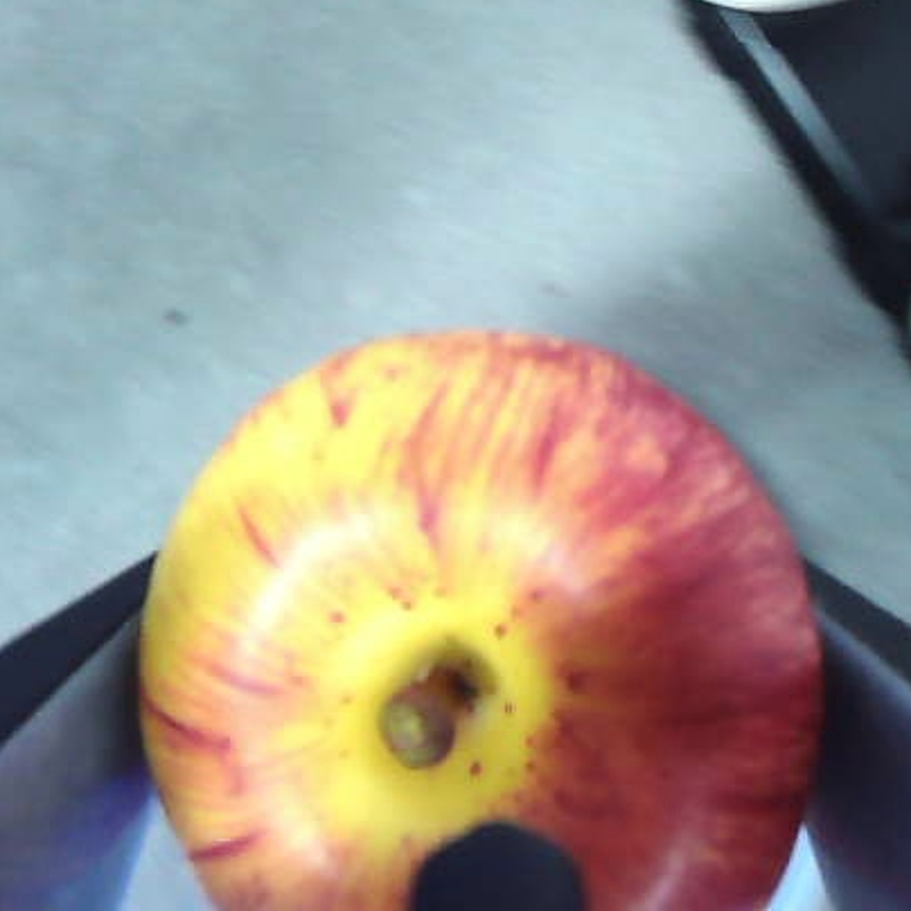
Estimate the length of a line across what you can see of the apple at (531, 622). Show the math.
True size ≈ 6.1 cm
Edges: (143, 622), (812, 622)
Size in the image = 812 − 143 = 669 px
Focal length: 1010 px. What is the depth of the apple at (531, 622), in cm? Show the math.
Depth = focal length × true size / size in the image = 1010 × 6.1 / 669 = 9.2 cm
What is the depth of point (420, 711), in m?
0.084
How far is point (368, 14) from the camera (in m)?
0.330
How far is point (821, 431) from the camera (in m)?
0.352
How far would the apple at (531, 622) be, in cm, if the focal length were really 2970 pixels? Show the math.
Depth = focal length × true size / size in the image = 2970 × 6.1 / 669 = 27.1 cm
